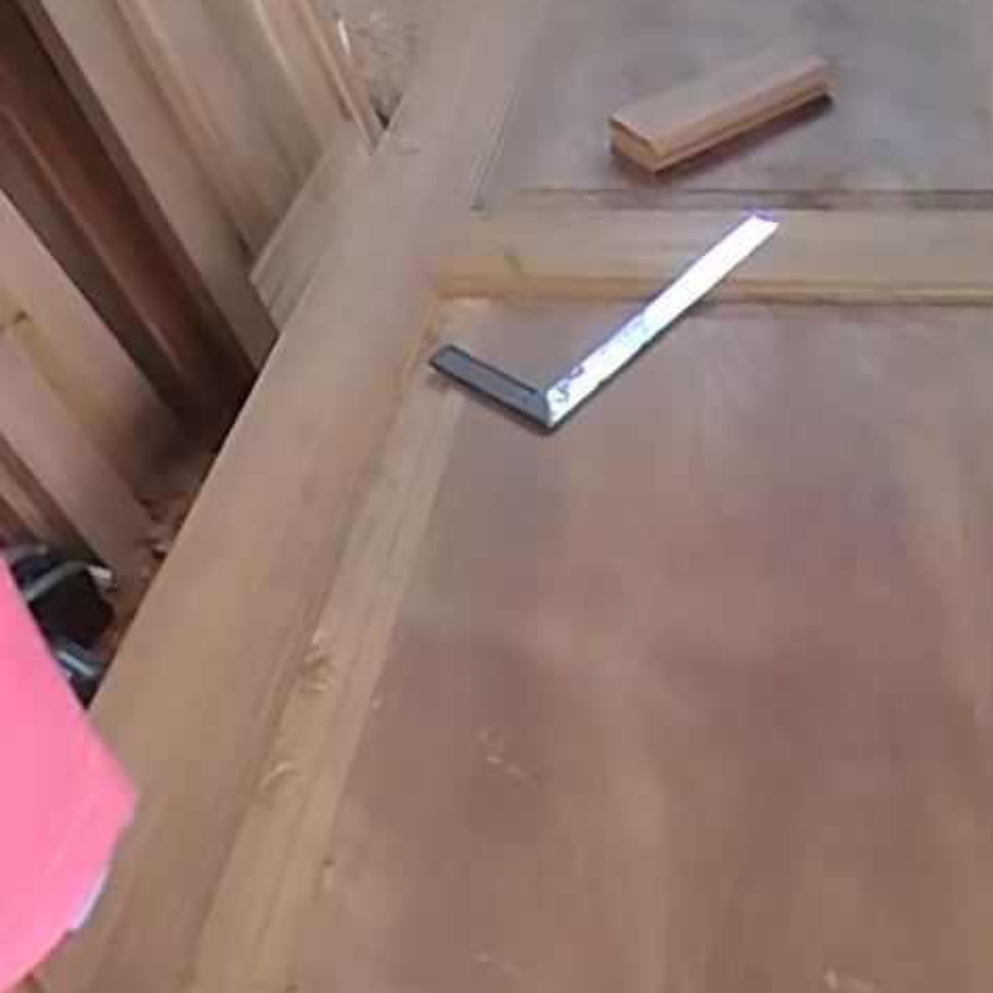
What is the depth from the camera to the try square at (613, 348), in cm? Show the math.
Edges: (432, 368), (778, 225)
Physical size parallel to the image plane ~ 31.5 cm
Size in pixels = sqrt((778 - 432)**2 + (368 - 225)**2) = 374 px
Focal length ~ 1200 px
Depth = focal length * physical size / size in pixels = 1200 * 31.5 / 374 = 101.1 cm
